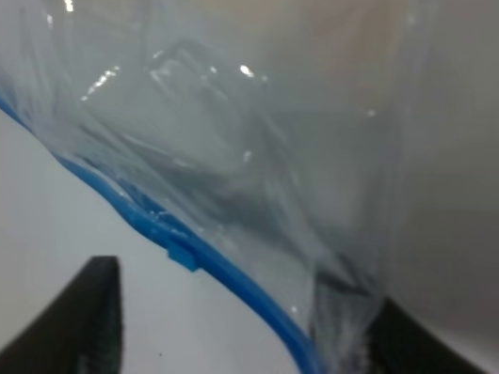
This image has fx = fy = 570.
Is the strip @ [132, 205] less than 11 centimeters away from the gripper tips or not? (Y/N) Y
